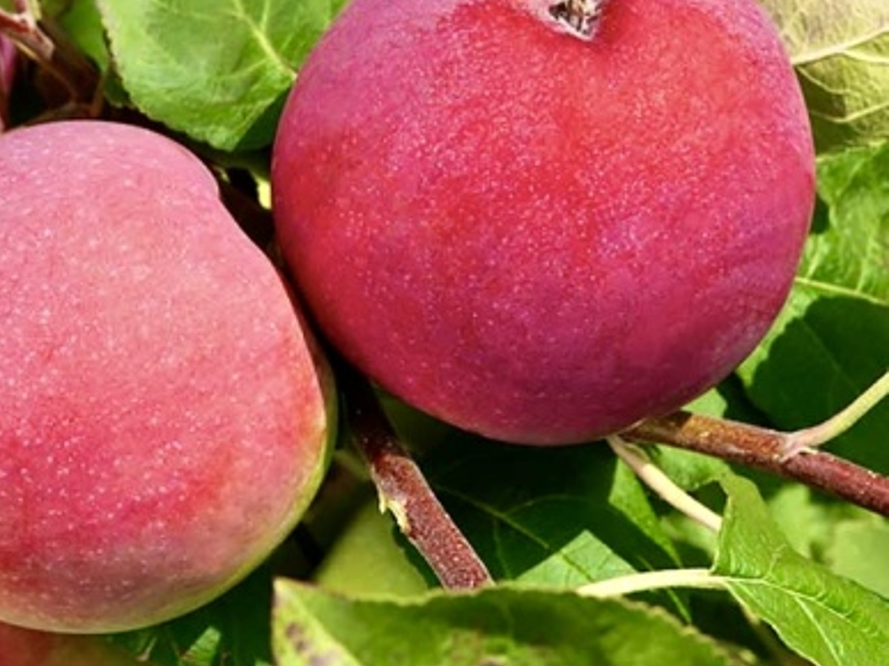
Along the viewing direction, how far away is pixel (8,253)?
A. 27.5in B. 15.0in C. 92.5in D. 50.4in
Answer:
B
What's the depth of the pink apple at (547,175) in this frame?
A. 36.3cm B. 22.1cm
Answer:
A
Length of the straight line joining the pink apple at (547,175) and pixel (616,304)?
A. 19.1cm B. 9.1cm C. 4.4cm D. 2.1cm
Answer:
D
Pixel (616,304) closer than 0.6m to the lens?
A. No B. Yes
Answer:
B
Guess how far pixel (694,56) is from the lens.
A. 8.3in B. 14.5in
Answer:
B
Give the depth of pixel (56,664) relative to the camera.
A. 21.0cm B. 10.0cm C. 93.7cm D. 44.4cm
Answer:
D
